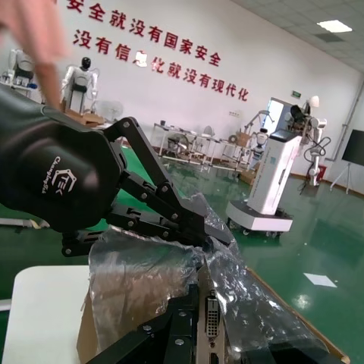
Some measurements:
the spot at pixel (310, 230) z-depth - 3.89 meters
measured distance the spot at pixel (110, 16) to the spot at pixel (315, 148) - 4.71 meters
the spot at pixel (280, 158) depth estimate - 3.08 meters
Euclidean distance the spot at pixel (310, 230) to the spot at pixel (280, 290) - 1.89 meters
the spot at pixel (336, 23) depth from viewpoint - 5.68 meters
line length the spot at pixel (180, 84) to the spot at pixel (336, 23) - 3.32 meters
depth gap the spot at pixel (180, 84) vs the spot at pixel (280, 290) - 4.13 meters
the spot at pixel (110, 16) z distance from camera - 5.70 meters
